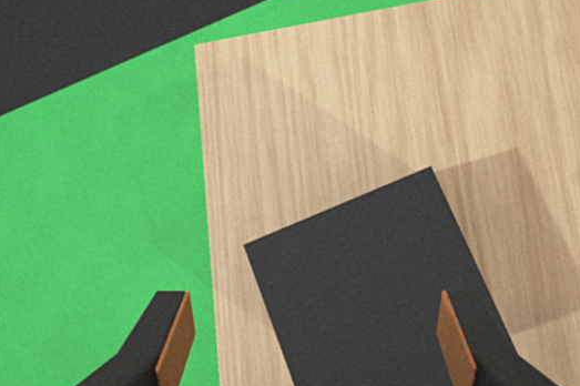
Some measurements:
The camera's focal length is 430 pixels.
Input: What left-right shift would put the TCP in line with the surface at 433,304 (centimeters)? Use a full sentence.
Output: The horizontal offset in the image from the tool tip to the surface at 433,304 is 6.2 cm to the right.
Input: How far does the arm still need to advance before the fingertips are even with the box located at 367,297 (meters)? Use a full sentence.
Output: The approach-axis offset between the TCP and the box located at 367,297 is 0.102 m.
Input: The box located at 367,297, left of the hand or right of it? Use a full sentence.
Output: In the photo, the box located at 367,297 is found to the right of the gripper.
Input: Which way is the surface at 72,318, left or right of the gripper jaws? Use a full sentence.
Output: To center on the surface at 72,318, the arm must translate left.
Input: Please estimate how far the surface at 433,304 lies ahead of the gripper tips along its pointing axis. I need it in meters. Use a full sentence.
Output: The forward offset of the surface at 433,304 from the gripper's fingertips along the gripper's pointing direction is 0.095 m.
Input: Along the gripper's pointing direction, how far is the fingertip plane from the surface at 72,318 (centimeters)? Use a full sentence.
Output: To be level with the surface at 72,318, the gripper must still advance 19.7 cm.
